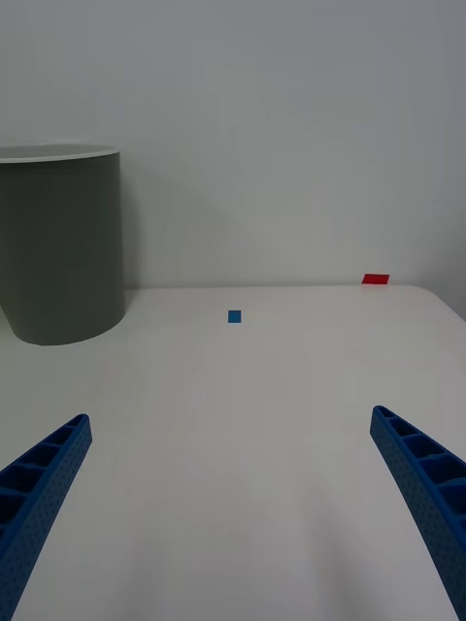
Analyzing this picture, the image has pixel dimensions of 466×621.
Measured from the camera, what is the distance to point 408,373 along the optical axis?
1.400 feet

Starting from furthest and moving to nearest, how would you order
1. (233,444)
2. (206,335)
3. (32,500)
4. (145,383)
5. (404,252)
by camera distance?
(404,252)
(206,335)
(145,383)
(233,444)
(32,500)

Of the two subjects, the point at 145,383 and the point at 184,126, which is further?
the point at 184,126

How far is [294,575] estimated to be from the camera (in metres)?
0.252

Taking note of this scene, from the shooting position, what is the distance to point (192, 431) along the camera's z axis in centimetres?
37.2

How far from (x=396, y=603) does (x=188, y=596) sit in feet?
0.431

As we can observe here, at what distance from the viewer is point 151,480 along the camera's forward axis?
32.7cm

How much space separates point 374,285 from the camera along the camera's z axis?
644 millimetres

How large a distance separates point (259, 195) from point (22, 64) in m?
0.381

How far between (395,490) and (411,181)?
0.446 m

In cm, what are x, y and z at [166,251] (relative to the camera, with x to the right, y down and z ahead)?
(-10.6, -10.5, 65.2)

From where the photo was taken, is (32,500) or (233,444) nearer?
(32,500)

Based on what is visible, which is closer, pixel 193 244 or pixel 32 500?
pixel 32 500

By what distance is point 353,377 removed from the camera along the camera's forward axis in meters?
0.427

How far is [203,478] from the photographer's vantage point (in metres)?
0.324

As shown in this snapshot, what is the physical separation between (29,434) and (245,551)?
0.246 meters

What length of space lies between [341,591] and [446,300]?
54.8 centimetres

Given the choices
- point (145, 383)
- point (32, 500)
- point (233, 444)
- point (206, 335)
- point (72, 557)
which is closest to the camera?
point (32, 500)

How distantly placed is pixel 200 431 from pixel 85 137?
47.0 centimetres

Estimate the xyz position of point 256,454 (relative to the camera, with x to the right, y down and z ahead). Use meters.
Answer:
(0.025, 0.127, 0.342)

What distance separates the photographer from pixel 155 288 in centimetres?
68.4

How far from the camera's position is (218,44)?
0.493m

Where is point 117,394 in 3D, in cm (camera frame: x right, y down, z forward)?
(-12.5, 9.1, 42.8)
